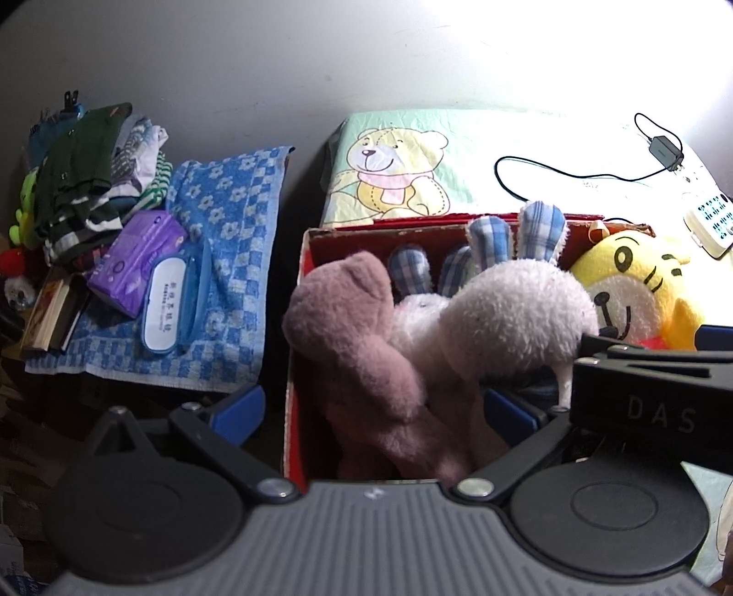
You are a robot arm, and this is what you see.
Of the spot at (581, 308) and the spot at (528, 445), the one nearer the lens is the spot at (528, 445).
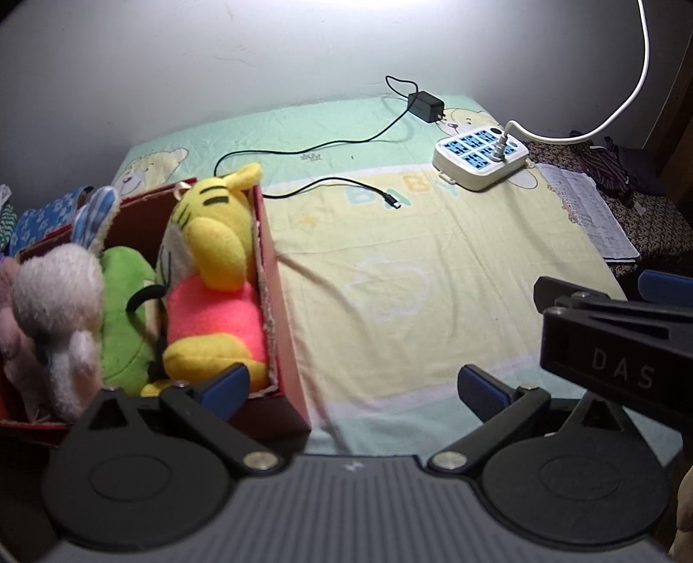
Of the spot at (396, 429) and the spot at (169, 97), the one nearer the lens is the spot at (396, 429).
